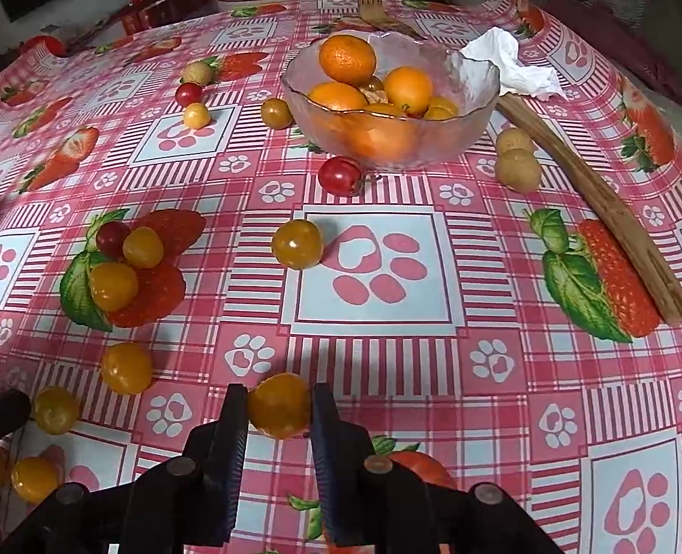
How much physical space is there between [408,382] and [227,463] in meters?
0.080

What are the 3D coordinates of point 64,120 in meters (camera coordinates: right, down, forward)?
(-0.290, -0.182, 0.292)

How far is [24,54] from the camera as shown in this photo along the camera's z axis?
1.202ft

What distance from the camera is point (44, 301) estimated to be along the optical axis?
0.513 ft

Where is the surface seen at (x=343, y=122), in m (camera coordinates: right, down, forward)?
(0.004, -0.073, 0.164)

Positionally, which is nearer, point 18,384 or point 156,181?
point 18,384

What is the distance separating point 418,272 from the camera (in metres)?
0.162

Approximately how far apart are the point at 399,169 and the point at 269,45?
267 millimetres

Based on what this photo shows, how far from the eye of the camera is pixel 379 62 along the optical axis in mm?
223

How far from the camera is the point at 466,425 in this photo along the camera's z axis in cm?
12.3

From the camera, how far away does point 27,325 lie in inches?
5.80

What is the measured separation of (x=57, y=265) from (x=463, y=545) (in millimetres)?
233

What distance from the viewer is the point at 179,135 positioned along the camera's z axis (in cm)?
23.8

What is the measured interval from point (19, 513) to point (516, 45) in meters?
0.430

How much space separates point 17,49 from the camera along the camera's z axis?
123.5 cm

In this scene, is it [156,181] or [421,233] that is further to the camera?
[156,181]

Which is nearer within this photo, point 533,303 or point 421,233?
point 533,303

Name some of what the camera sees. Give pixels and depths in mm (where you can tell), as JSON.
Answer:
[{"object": "glass bowl", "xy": [465, 97]}, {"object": "wooden stick", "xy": [597, 205]}, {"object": "orange tomato", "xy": [279, 404], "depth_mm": 104}, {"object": "lone yellow-brown tomato", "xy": [297, 244], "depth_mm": 152}]
